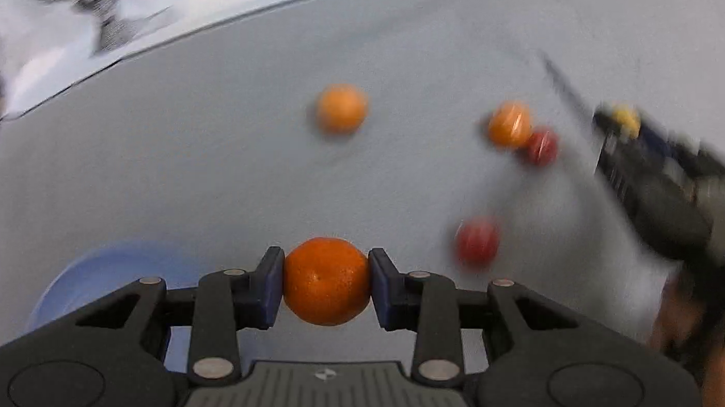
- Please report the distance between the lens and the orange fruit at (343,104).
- ~29.2 centimeters
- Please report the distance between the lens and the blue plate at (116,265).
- ~24.4 centimeters
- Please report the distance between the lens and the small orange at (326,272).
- ~12.5 centimeters
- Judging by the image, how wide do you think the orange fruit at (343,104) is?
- ~4.0 centimeters
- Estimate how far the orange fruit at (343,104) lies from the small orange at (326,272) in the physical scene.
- ~18.6 centimeters
